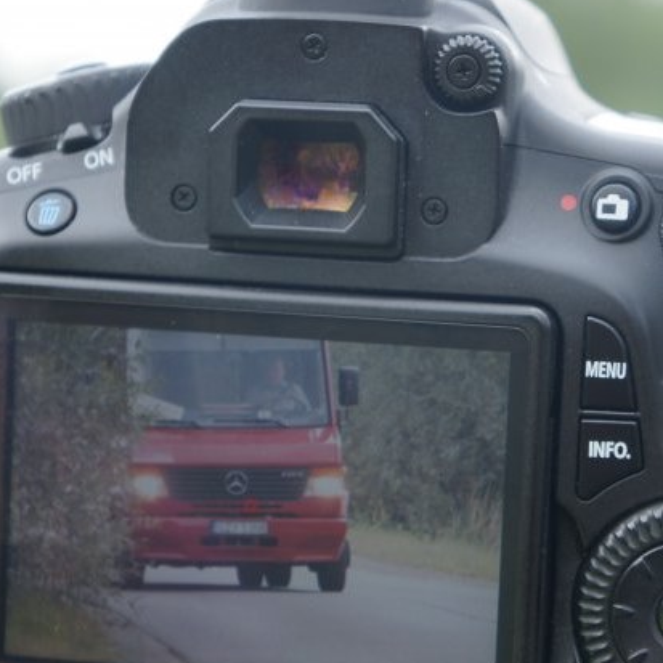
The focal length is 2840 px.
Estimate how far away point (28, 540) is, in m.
0.351
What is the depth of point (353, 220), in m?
0.344
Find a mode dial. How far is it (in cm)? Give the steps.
Location: (65, 105)
Opposite edges: (5, 130), (150, 68)
Apparent span = sqrt((150 - 5)**2 + (130 - 68)**2) = 158 px
Actual span ~ 2.0 cm
Depth = focal length * actual span / apparent span = 2840 * 2.0 / 158 = 35.9 cm
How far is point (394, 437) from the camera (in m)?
0.343
